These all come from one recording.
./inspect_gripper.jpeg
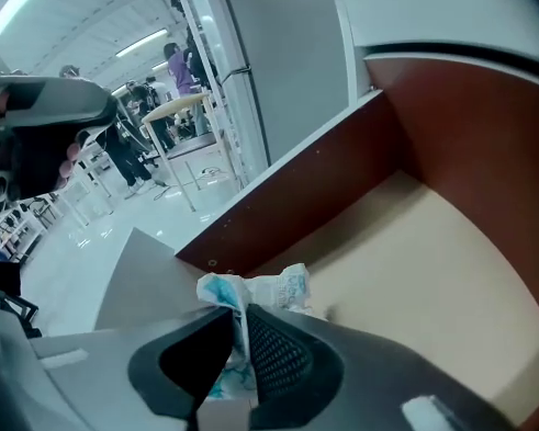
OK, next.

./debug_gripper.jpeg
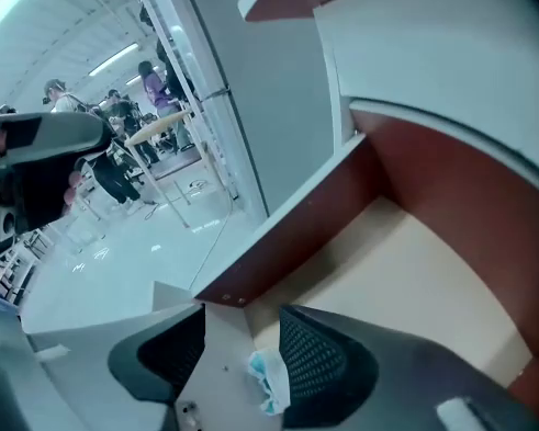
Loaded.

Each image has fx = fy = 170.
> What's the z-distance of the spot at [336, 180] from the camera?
Maybe 16.9 centimetres.
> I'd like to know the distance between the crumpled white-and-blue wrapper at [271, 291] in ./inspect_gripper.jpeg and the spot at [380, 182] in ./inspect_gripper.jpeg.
Straight line: 18.1 centimetres.
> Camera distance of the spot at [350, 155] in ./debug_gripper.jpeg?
15.8 centimetres or so.
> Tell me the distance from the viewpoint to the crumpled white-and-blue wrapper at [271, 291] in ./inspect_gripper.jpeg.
It's 11.6 centimetres away.
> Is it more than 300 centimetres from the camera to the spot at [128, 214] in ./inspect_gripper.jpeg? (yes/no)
No.
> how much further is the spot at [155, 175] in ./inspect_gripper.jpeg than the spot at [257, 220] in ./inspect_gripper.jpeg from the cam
My estimate is 173.8 centimetres.
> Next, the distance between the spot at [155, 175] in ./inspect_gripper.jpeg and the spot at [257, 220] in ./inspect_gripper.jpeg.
I get 238.4 centimetres.
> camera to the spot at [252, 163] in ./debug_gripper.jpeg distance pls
Close to 57.6 centimetres.
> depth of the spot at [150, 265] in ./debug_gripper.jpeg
98.1 centimetres, roughly.
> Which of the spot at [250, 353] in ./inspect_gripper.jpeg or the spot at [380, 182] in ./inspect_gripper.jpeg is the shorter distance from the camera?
the spot at [250, 353] in ./inspect_gripper.jpeg
